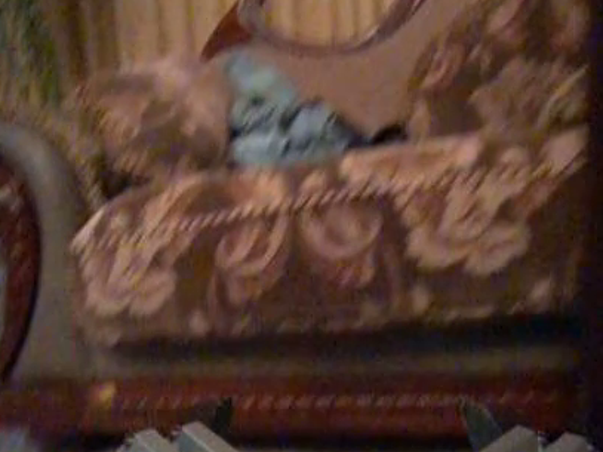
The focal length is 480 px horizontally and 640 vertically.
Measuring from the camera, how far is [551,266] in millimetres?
720

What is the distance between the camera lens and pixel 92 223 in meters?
0.945

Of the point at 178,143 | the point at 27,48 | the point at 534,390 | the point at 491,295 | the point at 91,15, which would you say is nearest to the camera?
the point at 491,295

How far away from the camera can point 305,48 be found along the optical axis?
1.722 meters

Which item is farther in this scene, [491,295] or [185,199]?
[185,199]

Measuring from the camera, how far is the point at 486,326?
2.770 feet

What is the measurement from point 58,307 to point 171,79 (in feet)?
1.531

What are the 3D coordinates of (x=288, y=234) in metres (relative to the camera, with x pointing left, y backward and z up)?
(0.021, -0.822, -0.013)

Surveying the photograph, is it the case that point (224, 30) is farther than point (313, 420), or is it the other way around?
point (224, 30)

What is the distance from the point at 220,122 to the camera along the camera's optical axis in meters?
1.290

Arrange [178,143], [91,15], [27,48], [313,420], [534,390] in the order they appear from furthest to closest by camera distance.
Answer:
[91,15], [27,48], [178,143], [313,420], [534,390]

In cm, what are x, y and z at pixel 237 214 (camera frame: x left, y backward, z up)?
(11.0, -85.0, 1.4)

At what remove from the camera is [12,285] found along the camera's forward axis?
3.394 ft

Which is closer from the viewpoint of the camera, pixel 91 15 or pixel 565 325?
pixel 565 325

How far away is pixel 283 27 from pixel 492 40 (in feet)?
3.889

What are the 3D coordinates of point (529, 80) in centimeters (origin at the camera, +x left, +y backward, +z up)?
(-60.4, -126.1, 28.7)

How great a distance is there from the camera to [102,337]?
0.931 m

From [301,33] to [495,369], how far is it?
1.688 meters

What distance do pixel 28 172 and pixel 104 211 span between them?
190 mm

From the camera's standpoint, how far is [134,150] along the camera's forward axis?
101.7cm

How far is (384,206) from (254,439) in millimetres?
482

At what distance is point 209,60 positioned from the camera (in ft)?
5.937

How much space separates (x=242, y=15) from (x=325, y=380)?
120.2 cm
